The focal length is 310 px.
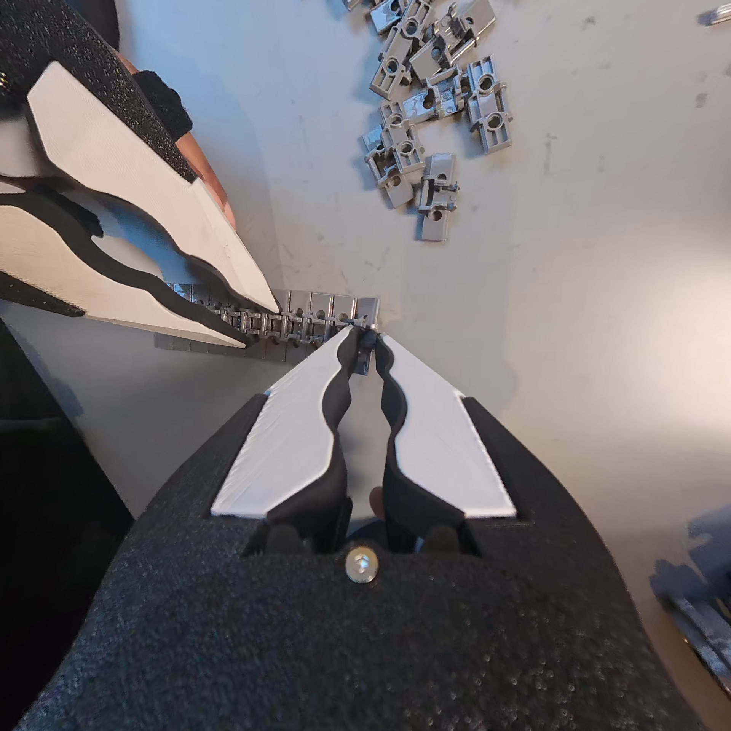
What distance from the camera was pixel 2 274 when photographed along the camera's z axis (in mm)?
106

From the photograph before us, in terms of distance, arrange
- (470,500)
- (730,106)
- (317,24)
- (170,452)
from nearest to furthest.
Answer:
(470,500), (730,106), (317,24), (170,452)

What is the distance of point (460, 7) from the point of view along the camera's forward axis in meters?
0.14

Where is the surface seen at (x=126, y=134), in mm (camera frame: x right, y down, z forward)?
(-77, -75, 99)

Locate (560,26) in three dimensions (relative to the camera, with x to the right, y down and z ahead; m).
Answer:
(0.081, -0.141, 0.128)

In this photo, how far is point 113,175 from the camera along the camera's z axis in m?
0.10

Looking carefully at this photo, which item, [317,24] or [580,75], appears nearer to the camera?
[580,75]

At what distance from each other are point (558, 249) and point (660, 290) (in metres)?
0.04

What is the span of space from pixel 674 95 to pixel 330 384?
0.582 ft

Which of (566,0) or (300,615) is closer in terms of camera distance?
(300,615)

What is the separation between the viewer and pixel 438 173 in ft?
0.46

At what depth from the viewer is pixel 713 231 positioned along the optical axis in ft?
0.41

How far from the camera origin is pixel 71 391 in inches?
8.00

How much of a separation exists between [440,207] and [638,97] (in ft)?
0.28

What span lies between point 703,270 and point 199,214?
20.3cm

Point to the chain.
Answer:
(312,320)

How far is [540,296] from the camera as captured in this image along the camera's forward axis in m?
0.14

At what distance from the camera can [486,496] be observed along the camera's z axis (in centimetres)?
6.7
